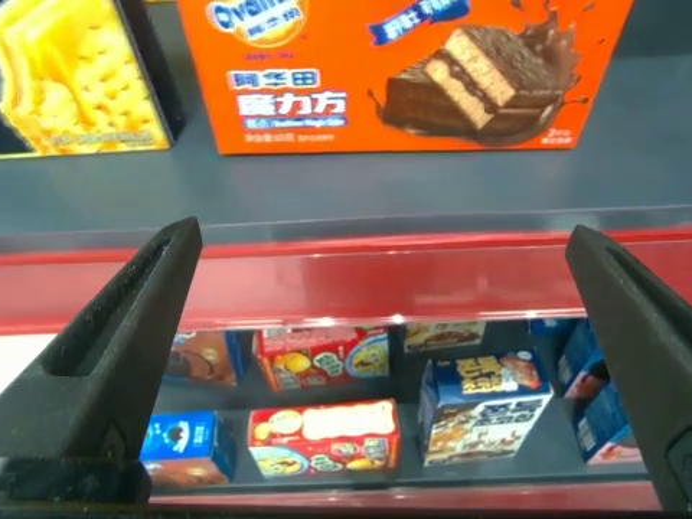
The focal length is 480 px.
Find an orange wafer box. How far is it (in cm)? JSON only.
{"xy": [335, 74], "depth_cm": 20.5}
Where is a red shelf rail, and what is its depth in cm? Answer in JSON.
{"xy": [456, 276], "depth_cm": 20.2}
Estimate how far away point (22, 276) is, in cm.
20.0
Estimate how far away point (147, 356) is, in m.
0.095
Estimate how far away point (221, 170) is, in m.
0.231
